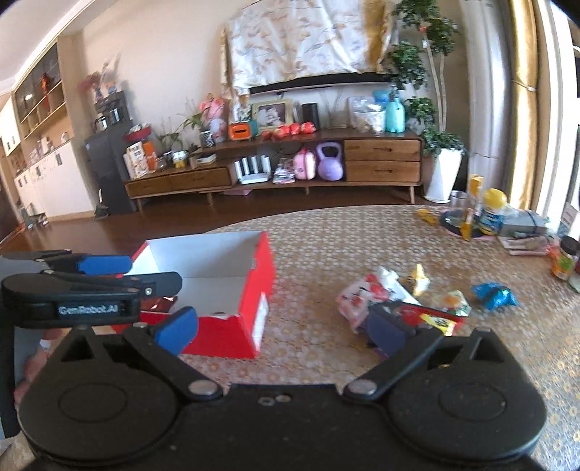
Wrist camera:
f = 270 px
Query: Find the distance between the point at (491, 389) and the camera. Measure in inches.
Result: Close to 1.7 in.
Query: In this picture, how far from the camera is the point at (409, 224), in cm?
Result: Somewhere near 63.9 cm.
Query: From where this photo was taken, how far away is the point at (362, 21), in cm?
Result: Around 126.9 cm.
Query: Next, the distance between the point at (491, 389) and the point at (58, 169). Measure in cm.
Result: Roughly 382.8 cm.
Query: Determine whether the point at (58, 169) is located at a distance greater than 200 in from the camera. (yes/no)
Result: No.
